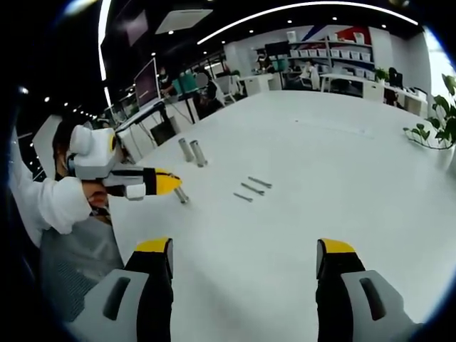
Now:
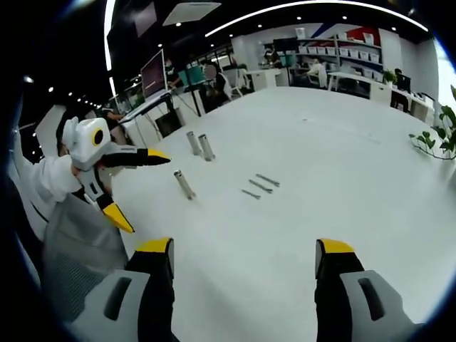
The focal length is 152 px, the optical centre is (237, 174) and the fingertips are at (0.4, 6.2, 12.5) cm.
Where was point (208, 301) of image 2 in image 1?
[208, 302]
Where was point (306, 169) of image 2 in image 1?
[299, 170]
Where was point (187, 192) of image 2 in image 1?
[181, 196]
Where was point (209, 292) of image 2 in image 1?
[208, 295]
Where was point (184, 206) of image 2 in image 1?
[179, 211]
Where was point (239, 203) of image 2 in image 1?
[233, 207]
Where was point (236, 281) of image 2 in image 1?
[233, 283]
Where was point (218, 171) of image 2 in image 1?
[211, 176]
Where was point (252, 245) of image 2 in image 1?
[247, 248]
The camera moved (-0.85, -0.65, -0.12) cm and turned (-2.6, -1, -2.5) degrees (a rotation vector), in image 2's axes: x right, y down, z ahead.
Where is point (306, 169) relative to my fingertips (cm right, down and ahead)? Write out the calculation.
Same point in image 1: (299, 170)
Lens distortion: small
Without the rotation = (299, 170) rotated by (2.6, 1, 2.5) degrees = (303, 166)
Parallax in x = 303 - 306 = -3 px, too small to triangulate
Depth ≈ 26.9 cm
Right of the camera ≈ 13.2 cm
Down from the camera ≈ -0.9 cm
From the fingertips = (right, down, depth) - fingertips = (13.2, -0.9, 26.9) - (0.4, 6.2, 12.5) = (12.8, -7.1, 14.4) cm
Is that point where the fingertips would close? no
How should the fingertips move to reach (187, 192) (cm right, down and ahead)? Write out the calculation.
Same point in image 1: (181, 196)
Lens distortion: small
Without the rotation = (181, 196) rotated by (2.6, 1, 2.5) degrees = (184, 187)
Parallax in y = 187 - 192 = -5 px, too small to triangulate
Depth ≈ 26.8 cm
Right of the camera ≈ -9.2 cm
Down from the camera ≈ 3.2 cm
From the fingertips = (right, down, depth) - fingertips = (-9.2, 3.2, 26.8) - (0.4, 6.2, 12.5) = (-9.6, -3.0, 14.3) cm
Is that point where the fingertips would close? no
